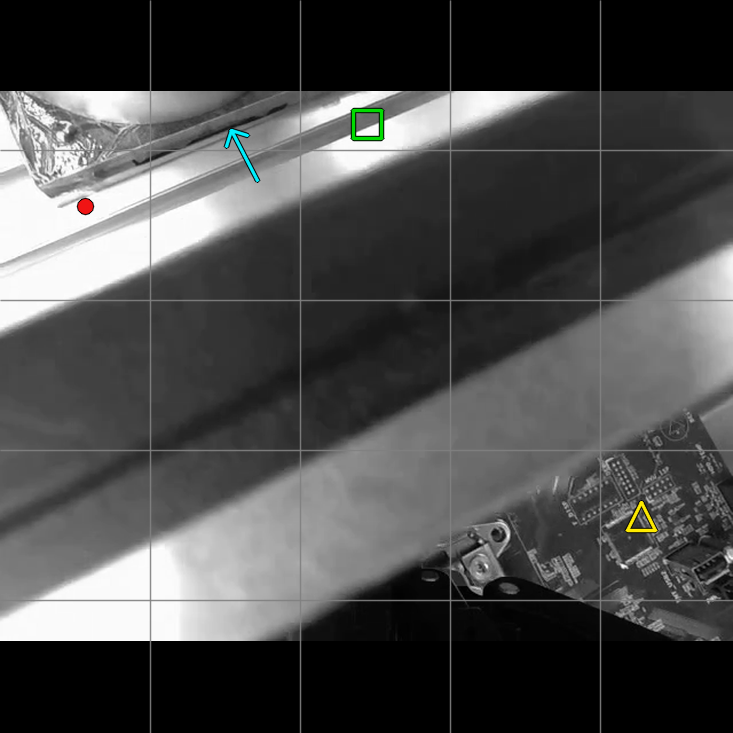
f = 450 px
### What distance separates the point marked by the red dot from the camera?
7.9 in

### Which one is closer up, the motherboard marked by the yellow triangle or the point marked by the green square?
the motherboard marked by the yellow triangle

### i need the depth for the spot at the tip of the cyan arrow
8.2 in

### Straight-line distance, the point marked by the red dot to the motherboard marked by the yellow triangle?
10.6 in

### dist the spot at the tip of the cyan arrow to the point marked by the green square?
2.5 in

